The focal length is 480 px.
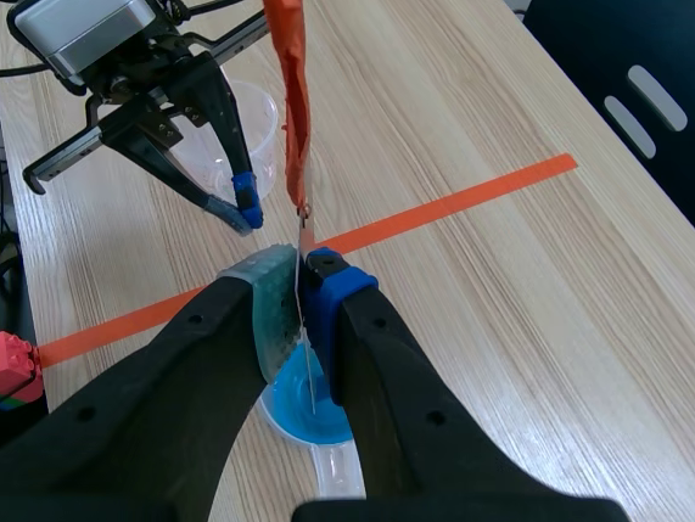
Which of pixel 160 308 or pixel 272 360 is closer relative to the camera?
pixel 272 360

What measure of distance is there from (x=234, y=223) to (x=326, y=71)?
0.348 meters

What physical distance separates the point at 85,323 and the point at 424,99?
41.1cm

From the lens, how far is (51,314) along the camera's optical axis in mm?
420

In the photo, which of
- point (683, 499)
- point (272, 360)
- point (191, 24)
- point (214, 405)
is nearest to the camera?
point (214, 405)

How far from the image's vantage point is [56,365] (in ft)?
1.313

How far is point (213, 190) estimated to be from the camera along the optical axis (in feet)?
1.516

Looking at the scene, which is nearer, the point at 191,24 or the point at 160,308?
the point at 160,308

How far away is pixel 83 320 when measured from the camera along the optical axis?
0.418m

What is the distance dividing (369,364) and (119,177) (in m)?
0.478

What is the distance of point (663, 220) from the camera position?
47.0cm

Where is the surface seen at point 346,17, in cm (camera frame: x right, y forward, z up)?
(-0.2, 58.6, 30.3)

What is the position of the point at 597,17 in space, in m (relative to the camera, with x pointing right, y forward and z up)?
(0.323, 0.605, 0.315)

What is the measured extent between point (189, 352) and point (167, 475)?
0.019 m

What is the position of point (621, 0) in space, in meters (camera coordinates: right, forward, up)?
(0.339, 0.578, 0.323)

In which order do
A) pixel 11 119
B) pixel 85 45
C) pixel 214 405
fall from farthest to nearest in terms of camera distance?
pixel 11 119 → pixel 85 45 → pixel 214 405

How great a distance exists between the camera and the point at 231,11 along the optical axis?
58.7cm

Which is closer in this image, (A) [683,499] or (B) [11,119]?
(A) [683,499]

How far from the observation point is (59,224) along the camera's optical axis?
1.502ft

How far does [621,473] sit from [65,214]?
0.545m

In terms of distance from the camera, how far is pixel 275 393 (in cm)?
36.0

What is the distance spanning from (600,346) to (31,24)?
453 mm

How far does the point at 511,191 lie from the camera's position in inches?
18.95
